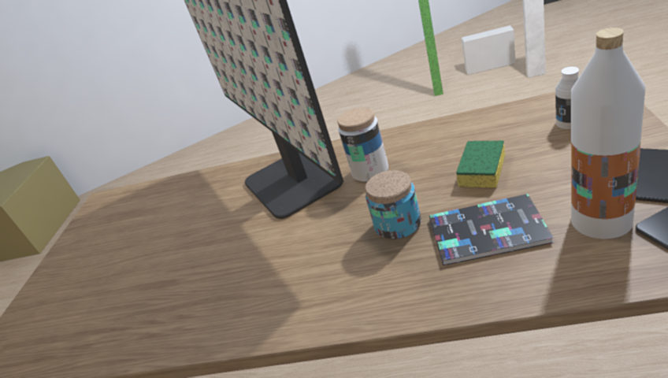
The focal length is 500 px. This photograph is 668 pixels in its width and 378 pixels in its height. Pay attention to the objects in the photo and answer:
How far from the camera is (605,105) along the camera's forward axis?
641 mm

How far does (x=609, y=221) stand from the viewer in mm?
745

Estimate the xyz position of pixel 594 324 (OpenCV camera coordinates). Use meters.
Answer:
(0.775, 0.405, 1.487)

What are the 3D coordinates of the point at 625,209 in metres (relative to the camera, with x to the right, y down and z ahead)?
(0.428, 0.031, 0.734)

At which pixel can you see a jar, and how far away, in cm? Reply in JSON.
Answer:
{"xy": [392, 204], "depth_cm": 84.4}

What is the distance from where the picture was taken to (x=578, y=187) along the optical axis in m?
0.745

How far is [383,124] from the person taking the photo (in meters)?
2.827

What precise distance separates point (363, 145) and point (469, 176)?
216 mm

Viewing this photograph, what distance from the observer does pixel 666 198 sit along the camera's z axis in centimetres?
78.8

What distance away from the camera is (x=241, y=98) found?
1135 millimetres

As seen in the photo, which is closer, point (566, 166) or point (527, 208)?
point (527, 208)

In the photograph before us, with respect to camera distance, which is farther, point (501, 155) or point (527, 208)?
point (501, 155)

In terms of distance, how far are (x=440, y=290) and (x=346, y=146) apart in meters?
0.376

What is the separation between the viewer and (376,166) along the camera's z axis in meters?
1.037

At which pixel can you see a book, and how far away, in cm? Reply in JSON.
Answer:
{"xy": [489, 229], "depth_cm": 83.2}

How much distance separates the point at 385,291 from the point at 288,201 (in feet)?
1.135

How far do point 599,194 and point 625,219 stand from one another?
0.066 metres

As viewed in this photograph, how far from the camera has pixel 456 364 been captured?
1504mm

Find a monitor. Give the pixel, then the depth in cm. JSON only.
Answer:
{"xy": [272, 95], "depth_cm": 90.9}

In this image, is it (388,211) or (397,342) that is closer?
(397,342)
